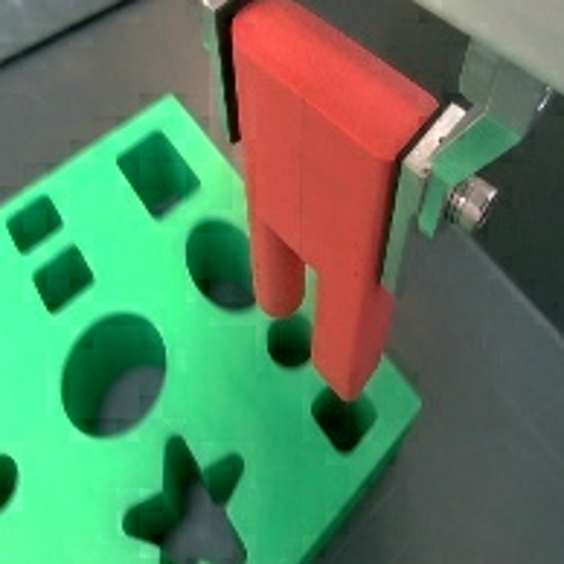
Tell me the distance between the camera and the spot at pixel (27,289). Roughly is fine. 25cm.
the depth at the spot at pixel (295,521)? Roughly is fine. 20cm.
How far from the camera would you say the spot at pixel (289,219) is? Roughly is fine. 15cm.
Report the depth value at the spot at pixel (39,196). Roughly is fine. 28cm.
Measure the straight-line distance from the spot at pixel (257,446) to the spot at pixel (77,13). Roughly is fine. 38cm.
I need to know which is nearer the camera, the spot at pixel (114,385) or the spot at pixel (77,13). The spot at pixel (114,385).
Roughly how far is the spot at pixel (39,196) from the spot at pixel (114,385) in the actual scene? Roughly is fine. 10cm.
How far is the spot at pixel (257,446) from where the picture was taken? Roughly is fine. 22cm.
